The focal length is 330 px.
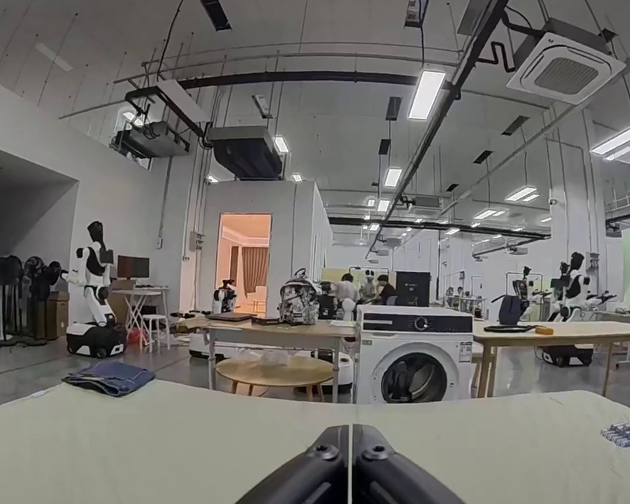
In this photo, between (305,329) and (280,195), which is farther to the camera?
(280,195)

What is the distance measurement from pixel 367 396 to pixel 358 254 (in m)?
7.46

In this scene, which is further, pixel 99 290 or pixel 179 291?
pixel 179 291

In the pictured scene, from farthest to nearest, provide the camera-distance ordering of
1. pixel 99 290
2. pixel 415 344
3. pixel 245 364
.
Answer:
pixel 99 290 > pixel 245 364 > pixel 415 344

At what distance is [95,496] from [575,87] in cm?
458.6

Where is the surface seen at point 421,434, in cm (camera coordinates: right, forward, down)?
(28.9, 78.3, 50.4)

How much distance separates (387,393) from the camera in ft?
5.18

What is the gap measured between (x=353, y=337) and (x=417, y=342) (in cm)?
33.2

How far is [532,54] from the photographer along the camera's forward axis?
95.87 inches

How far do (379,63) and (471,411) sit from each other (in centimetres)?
624.9

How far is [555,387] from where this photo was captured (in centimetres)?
268.0

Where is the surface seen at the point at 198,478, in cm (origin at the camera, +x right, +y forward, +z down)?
(-24.5, 52.9, 44.3)

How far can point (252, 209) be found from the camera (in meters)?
6.87

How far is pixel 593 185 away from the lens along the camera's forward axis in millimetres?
5350

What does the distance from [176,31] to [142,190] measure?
10.105 feet

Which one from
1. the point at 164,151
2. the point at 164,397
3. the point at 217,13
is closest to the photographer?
the point at 164,397

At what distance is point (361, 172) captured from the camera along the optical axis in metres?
9.52

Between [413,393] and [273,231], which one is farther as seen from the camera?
[273,231]

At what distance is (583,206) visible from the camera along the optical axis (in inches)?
211.75

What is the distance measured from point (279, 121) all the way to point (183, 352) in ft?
21.33

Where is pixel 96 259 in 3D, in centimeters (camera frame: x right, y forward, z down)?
(-256.5, 335.2, 3.4)

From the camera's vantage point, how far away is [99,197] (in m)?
4.75

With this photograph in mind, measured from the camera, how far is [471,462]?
1.981 feet
